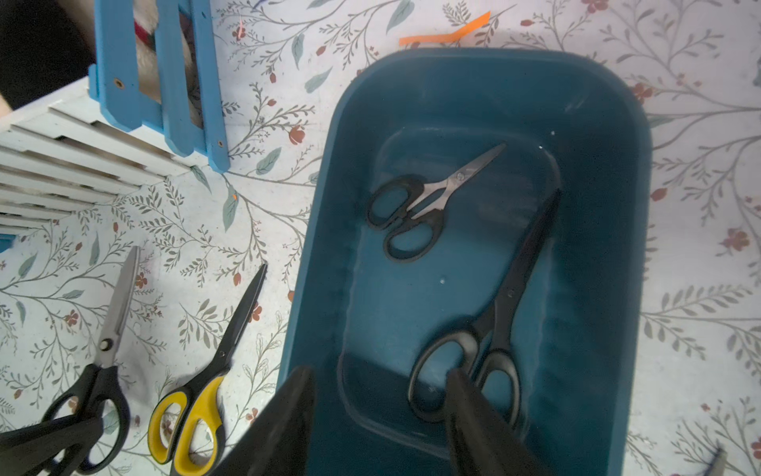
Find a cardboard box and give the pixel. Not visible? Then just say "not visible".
not visible
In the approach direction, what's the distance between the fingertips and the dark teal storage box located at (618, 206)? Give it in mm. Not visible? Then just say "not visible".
72 millimeters
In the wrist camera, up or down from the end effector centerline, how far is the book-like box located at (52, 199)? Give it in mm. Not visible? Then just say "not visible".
not visible
